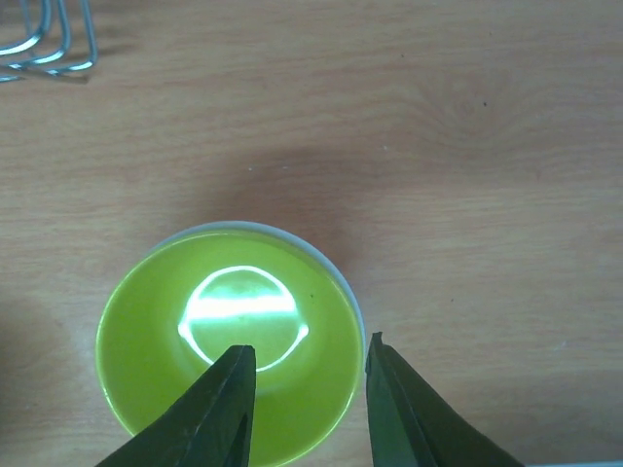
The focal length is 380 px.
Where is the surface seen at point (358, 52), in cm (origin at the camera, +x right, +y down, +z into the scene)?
(2.8, -9.9, 21.1)

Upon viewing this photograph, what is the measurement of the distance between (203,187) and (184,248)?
0.056m

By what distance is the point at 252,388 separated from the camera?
9.2 centimetres

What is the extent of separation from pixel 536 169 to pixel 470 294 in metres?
0.082

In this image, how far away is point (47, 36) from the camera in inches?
8.17

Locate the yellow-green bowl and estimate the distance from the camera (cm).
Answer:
(224, 301), 20.8 cm

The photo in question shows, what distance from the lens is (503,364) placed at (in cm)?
23.4

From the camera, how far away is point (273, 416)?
0.641ft

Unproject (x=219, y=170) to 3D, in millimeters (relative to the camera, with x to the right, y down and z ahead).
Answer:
(-51, -34, 217)

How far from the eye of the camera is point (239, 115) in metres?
0.214

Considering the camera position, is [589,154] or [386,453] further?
[589,154]

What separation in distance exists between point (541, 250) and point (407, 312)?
0.288 ft

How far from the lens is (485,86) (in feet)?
0.700

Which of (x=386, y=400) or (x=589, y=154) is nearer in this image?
(x=386, y=400)

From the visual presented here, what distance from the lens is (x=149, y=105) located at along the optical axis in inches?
8.36

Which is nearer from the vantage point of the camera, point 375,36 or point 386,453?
point 386,453

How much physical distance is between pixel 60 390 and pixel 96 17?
219 mm

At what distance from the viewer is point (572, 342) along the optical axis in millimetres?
233
